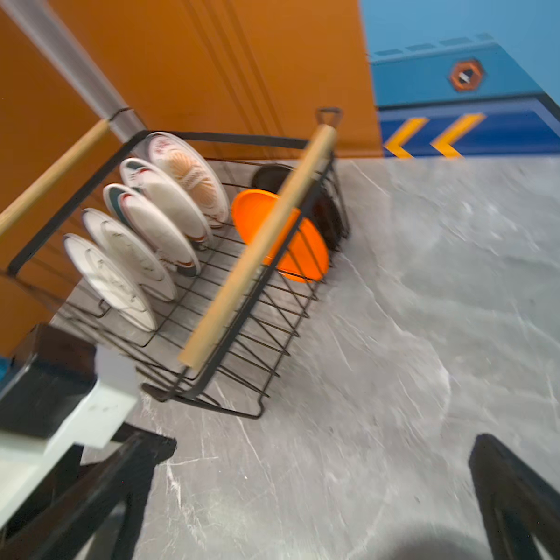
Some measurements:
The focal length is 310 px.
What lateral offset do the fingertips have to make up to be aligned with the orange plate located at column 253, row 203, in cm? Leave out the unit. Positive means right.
-7.8
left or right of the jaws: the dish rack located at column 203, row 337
left
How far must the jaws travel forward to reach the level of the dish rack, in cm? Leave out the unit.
12.9
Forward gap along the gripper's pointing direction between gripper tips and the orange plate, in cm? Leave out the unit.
34.8
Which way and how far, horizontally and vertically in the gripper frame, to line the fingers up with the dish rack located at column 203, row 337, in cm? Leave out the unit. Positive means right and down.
-8.2, 5.9
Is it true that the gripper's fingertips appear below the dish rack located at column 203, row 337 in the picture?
yes
